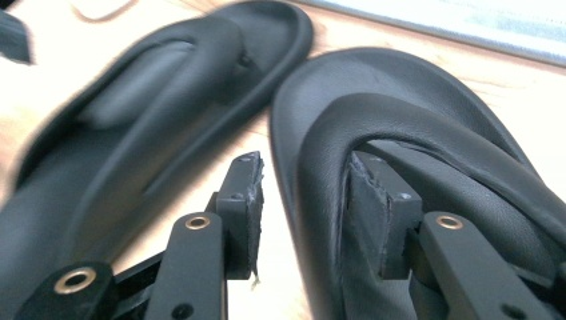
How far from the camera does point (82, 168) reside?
187mm

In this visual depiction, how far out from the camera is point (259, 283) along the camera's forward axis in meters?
0.151

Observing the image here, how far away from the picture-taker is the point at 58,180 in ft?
0.612

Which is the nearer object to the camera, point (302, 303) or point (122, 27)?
point (302, 303)

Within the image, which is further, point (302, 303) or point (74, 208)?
point (74, 208)

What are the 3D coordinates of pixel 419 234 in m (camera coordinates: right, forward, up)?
(0.033, 0.070, -0.018)

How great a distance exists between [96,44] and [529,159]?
0.362m

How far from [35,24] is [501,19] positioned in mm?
464

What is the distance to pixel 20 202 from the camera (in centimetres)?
18.4

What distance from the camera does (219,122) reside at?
0.175m

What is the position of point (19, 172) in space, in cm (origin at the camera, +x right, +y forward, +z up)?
(-17.1, 18.8, -0.9)

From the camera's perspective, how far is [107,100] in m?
0.192

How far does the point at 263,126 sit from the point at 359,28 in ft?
0.330

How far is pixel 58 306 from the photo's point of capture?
49mm

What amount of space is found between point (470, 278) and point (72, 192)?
20.9cm

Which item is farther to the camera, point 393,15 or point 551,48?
point 393,15

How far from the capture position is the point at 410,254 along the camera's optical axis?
0.071 metres

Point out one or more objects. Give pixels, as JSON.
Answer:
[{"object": "broad strap", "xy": [401, 127]}]
